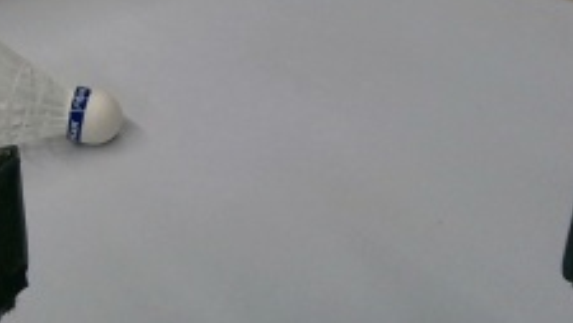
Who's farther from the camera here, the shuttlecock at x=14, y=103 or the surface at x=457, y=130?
The surface at x=457, y=130
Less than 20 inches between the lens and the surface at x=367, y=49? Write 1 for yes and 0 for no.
1
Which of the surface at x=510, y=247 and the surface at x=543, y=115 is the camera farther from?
The surface at x=543, y=115
